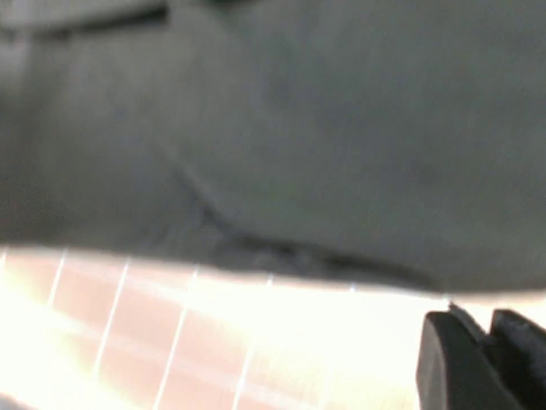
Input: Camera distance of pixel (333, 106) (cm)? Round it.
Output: 31
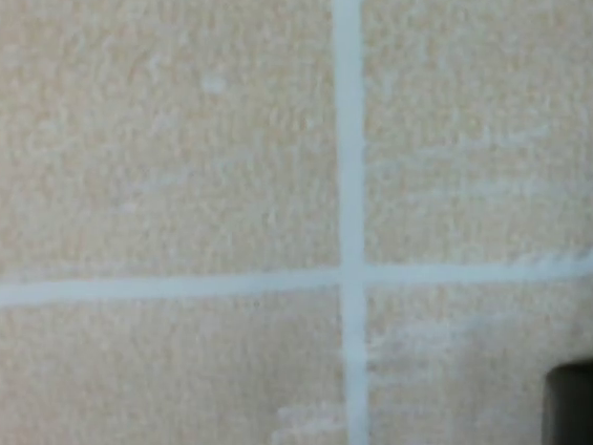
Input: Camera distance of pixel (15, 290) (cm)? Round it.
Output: 11
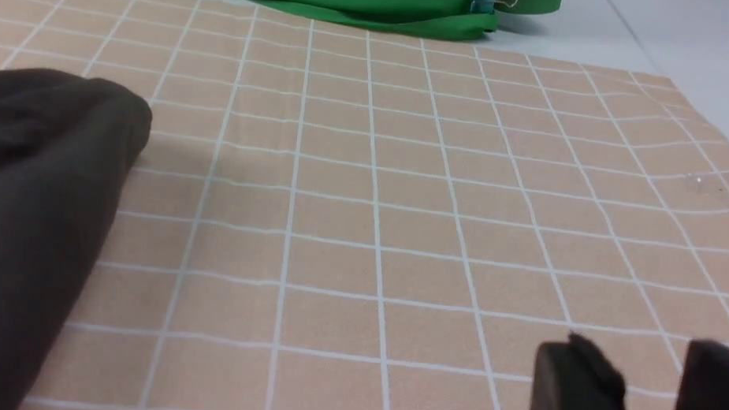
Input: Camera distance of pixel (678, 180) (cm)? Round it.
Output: 48
